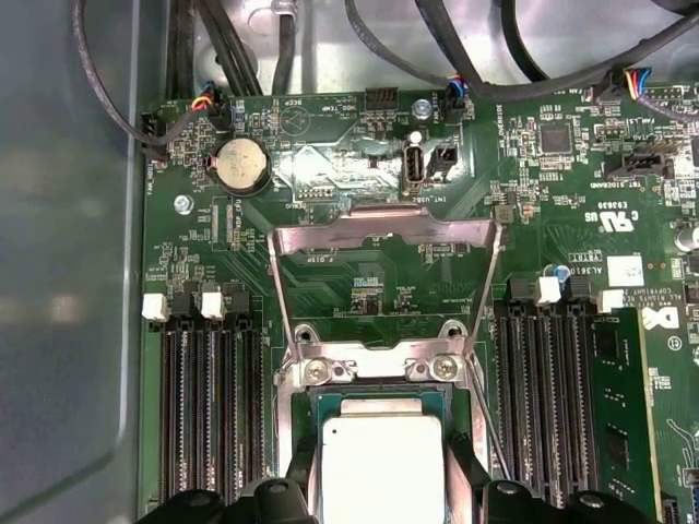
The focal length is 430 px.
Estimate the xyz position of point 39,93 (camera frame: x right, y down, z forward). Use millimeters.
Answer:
(-87, -49, 120)

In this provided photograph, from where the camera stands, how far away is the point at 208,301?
14.6 centimetres

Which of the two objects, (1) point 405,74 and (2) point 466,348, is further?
(1) point 405,74

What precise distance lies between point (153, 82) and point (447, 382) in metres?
0.17

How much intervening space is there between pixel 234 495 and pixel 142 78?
164 mm

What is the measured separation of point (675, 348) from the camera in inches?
6.25

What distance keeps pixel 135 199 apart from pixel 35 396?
8.0 centimetres

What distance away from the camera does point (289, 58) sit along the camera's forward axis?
189 mm

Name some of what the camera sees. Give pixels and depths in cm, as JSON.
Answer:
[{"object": "green circuit motherboard", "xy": [359, 143], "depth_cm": 17.0}, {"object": "round silver coin battery", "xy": [239, 166], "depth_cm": 16.4}]

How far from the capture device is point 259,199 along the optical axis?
16.8cm

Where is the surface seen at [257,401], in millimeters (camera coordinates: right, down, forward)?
(-33, 49, 158)

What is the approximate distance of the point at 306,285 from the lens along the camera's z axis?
0.16 meters

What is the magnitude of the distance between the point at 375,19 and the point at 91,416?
19.2cm

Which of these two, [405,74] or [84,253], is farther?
[405,74]

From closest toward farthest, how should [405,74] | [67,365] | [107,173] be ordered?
[67,365] → [107,173] → [405,74]

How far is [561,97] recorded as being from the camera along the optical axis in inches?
6.69

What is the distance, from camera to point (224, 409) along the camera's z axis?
15.8 centimetres

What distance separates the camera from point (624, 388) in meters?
0.14
